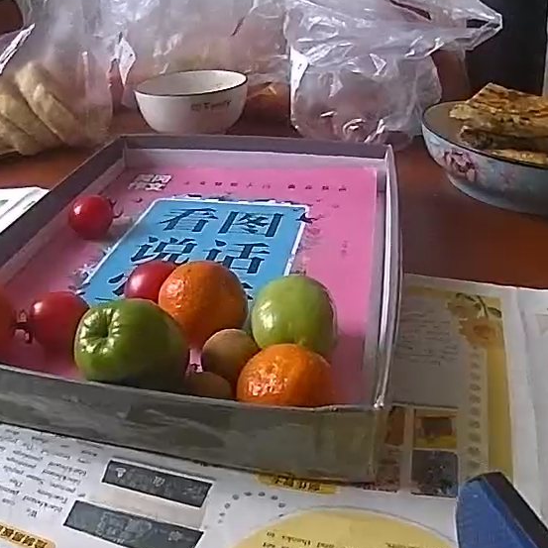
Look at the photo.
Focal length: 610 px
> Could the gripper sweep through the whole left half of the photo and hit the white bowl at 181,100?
yes
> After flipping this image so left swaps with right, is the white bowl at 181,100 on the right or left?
right
